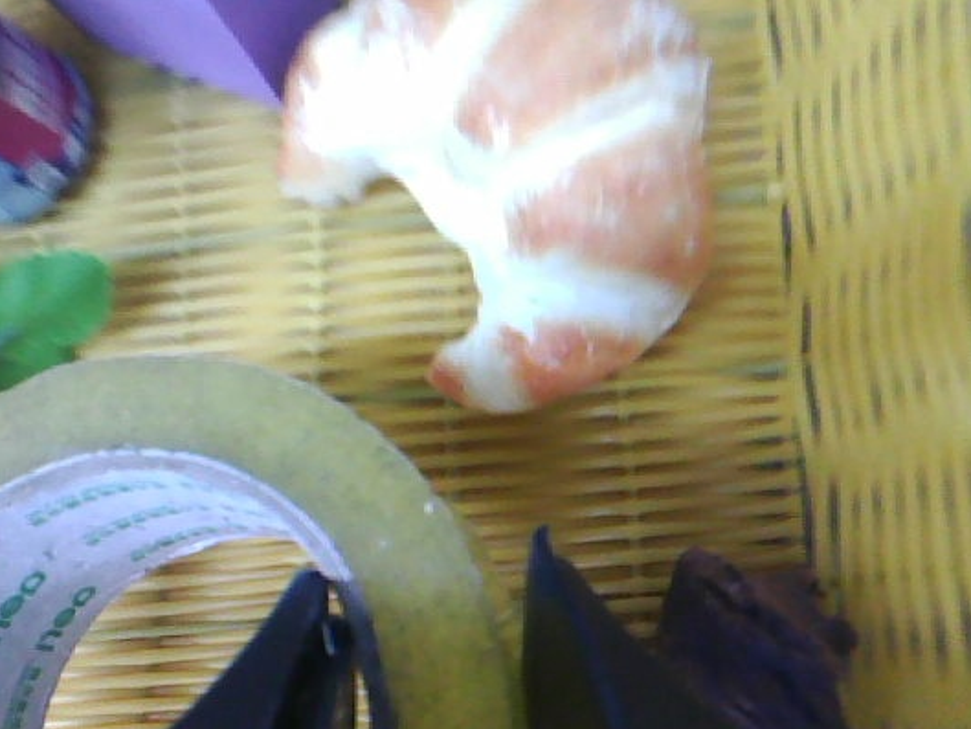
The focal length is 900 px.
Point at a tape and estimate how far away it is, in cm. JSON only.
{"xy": [443, 555], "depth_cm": 10.8}
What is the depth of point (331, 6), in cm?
20.8
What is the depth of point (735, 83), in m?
0.217
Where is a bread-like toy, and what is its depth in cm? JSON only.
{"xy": [533, 173], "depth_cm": 17.7}
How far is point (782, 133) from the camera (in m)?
0.211
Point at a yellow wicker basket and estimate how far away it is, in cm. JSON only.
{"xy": [904, 336], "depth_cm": 17.5}
